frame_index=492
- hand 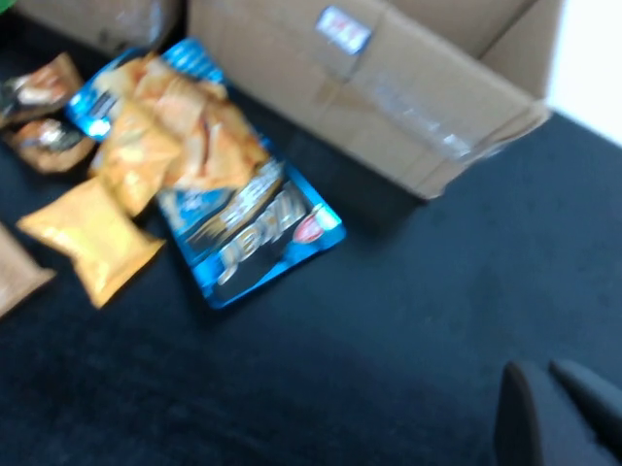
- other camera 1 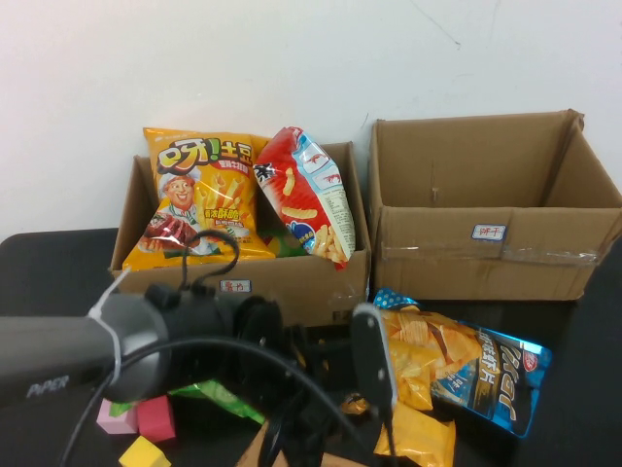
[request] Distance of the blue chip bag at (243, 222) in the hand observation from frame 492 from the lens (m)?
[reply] about 0.485 m
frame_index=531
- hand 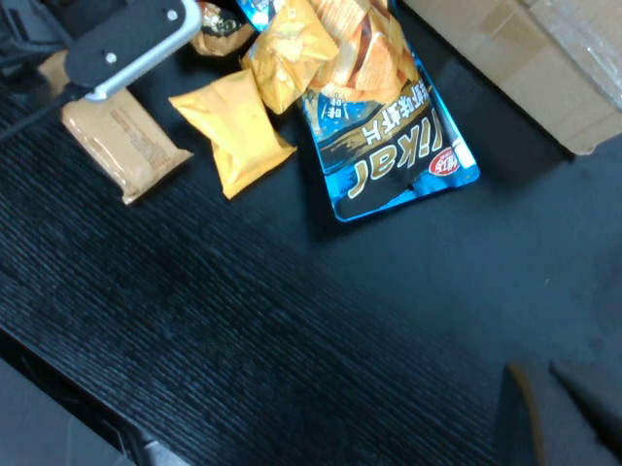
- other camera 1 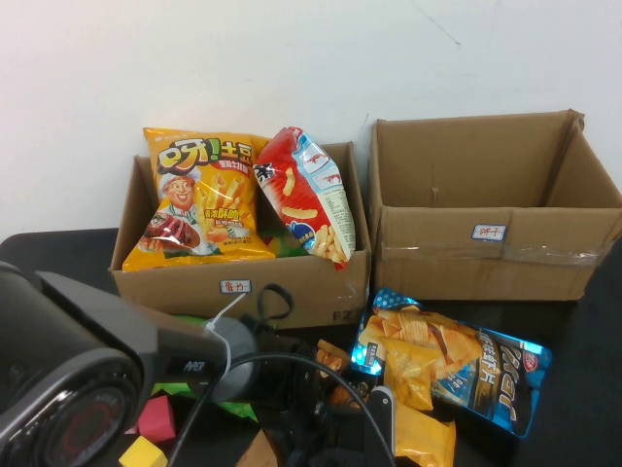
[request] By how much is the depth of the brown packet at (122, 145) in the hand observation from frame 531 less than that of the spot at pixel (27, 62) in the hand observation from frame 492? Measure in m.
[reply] 0.074 m
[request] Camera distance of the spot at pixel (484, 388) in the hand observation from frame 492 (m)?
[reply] about 0.552 m
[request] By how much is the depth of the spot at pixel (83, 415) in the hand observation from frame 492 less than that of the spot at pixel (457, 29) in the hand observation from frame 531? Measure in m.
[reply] 0.093 m
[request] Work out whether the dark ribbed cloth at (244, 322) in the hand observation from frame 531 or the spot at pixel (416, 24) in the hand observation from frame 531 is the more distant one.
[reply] the spot at pixel (416, 24) in the hand observation from frame 531
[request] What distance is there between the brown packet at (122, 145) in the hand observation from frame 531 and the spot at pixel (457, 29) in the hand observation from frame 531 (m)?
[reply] about 0.313 m
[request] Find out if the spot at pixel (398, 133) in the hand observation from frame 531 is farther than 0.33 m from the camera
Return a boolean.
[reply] true
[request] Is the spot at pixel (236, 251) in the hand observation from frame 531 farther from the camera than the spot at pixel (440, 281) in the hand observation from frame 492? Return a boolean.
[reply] false
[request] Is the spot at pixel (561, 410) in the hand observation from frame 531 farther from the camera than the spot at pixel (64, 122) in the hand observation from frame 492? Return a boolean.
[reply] false
